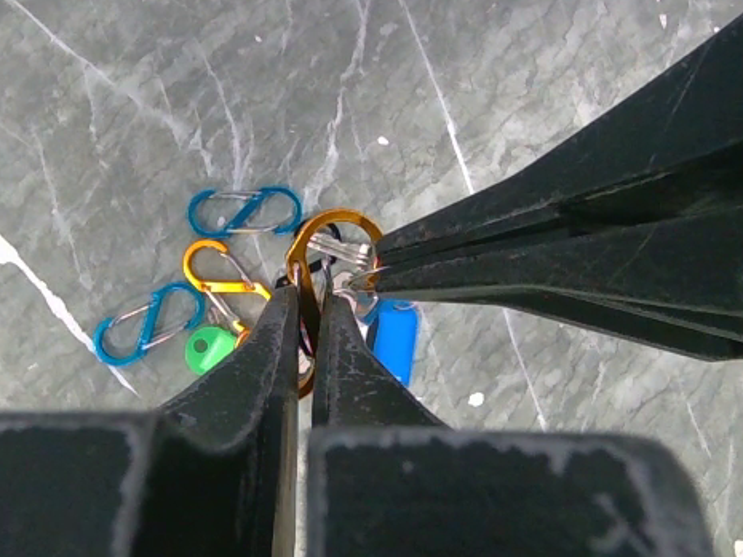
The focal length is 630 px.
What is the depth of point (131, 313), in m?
0.280
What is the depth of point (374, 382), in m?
0.091
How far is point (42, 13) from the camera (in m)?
0.281
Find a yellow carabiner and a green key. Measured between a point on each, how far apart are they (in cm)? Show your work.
Yellow carabiner: pixel (211, 288), depth ~ 28.1 cm
Green key: pixel (211, 343), depth ~ 28.0 cm
Gap across the image ~ 2.5 cm
Depth gap = 28.1 - 28.0 = 0.1 cm
Straight-line distance = sqrt(gap across the image**2 + depth gap**2) = sqrt(2.5**2 + 0.1**2) = 2.5 cm
